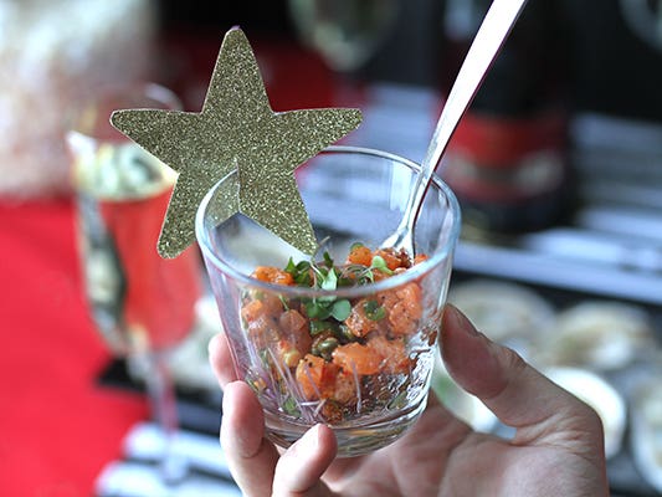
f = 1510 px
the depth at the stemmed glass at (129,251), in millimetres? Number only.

637

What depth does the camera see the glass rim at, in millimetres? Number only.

420

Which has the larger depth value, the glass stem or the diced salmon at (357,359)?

glass stem

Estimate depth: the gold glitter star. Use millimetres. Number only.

463

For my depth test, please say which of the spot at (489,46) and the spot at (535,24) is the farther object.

spot at (535,24)

